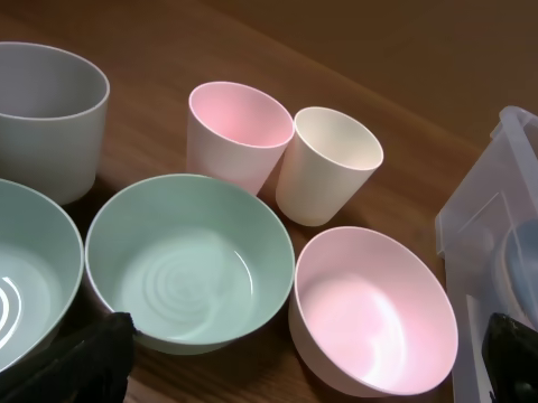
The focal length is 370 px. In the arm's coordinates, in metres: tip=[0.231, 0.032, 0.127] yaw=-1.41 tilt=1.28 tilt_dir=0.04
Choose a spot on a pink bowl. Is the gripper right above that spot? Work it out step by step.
Pink bowl: pixel (372, 314)
Spot straight below the gripper: below the image
Error right in the image ≈ 0.106 m
Error up in the image ≈ 0.098 m
Image right, in the arm's axes = (cos(yaw), sin(yaw)) = (cos(-1.41), sin(-1.41)) = (0.160, -0.987)
Image up, in the arm's axes = (-sin(yaw), cos(yaw)) = (0.987, 0.160)
Move = error right × image right + error up × image up = 0.106 × (0.160, -0.987) + 0.098 × (0.987, 0.160) = (0.114, -0.089) m
New position = tip + move = (0.231, 0.032) + (0.114, -0.089) = (0.345, -0.057) m
Length of the move = √(0.114² + (-0.089)²) = 0.145 m
Lined up (within 0.02 m)? 0.145 ≥ 0.02, so no
